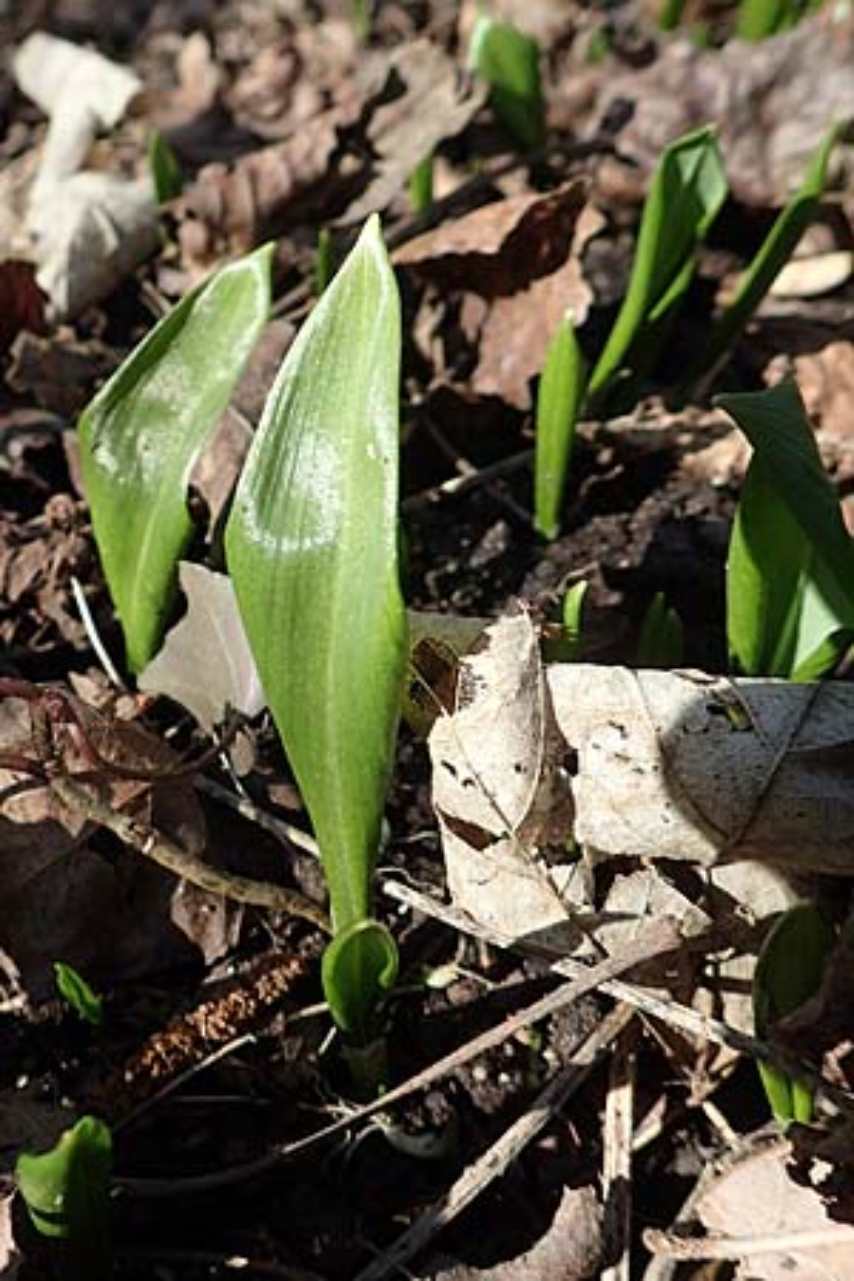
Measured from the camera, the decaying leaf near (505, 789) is three hundred thirty-six millimetres away.
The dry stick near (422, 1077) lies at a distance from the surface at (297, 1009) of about twenty-five millimetres.
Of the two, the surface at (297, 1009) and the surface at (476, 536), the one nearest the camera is the surface at (297, 1009).
